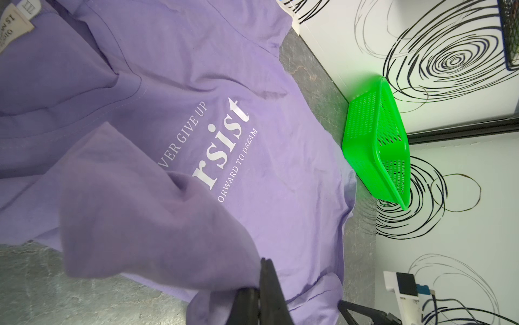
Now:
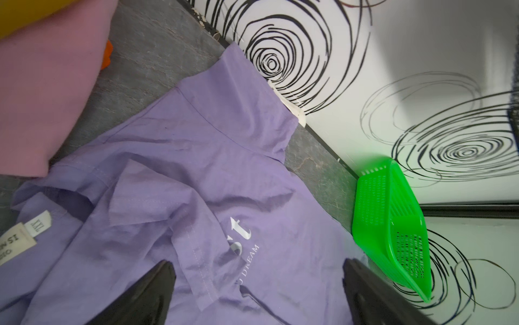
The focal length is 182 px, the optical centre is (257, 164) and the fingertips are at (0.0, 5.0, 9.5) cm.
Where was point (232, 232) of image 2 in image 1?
[230, 112]
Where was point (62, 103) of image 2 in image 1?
out of view
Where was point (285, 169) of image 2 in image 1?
[279, 64]
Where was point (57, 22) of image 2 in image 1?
out of view
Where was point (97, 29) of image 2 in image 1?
out of view
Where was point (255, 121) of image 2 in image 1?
[249, 9]
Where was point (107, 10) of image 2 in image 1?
out of view
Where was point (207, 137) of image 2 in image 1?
[200, 8]
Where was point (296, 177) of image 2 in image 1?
[290, 77]
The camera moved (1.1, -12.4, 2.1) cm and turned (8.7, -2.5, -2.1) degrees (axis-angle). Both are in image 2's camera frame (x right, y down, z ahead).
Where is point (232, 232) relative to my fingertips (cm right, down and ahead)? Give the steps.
Match in image 1: (230, 112)
Lens distortion: small, but non-square pixels can throw off triangulation
Estimated depth ≈ 25.6 cm
Right of the camera ≈ -3.6 cm
Down from the camera ≈ 8.9 cm
From the fingertips = (right, down, depth) − fingertips = (-3.6, 8.9, 25.6) − (0.0, 5.0, 9.5) = (-3.6, 3.9, 16.1) cm
Is that point where the fingertips would close? no
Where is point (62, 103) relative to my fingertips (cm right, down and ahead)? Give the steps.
Match in image 1: out of view, so can't triangulate
Estimated depth ≈ 13.9 cm
Right of the camera ≈ -15.0 cm
Down from the camera ≈ -4.4 cm
From the fingertips = (right, down, depth) − fingertips = (-15.0, -4.4, 13.9) − (0.0, 5.0, 9.5) = (-15.0, -9.4, 4.4) cm
Is that point where the fingertips would close? no
